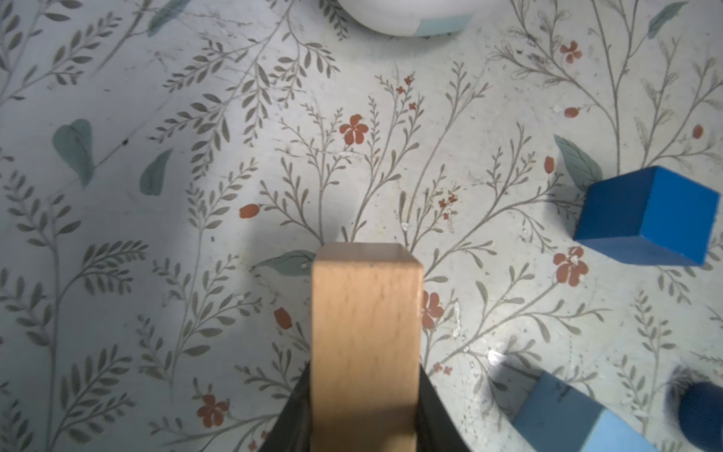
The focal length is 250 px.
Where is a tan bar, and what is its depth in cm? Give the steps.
Pixel: (366, 333)
Edges: (311, 346), (420, 349)
Size in pixels = sqrt((420 - 311)^2 + (349 - 346)^2) = 109 px
Real size ≈ 2.9 cm
Distance from the camera = focal length * real size / size in pixels = 250 * 2.9 / 109 = 6.7 cm
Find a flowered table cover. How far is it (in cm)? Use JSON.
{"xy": [157, 234], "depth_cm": 12.0}
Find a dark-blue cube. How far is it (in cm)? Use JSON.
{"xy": [647, 213], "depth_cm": 10.1}
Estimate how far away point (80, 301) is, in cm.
11.5
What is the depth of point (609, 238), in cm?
11.2
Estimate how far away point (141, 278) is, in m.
0.118
